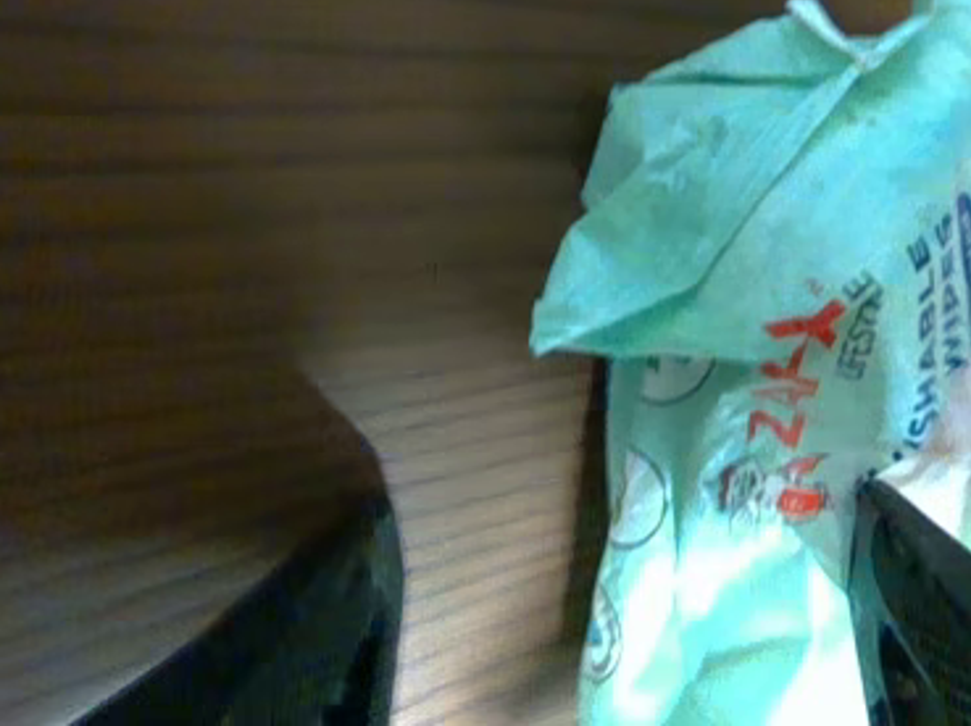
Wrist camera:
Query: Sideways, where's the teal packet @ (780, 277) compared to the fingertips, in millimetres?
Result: Close to 20 millimetres to the right.
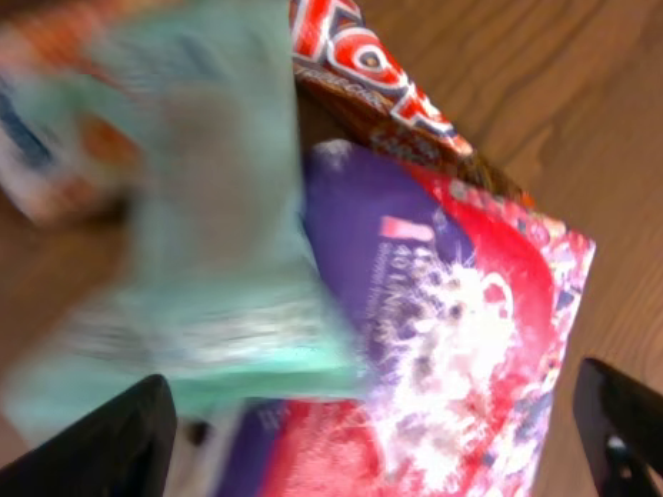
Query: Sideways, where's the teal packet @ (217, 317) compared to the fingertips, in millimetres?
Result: Close to 42 millimetres to the left.
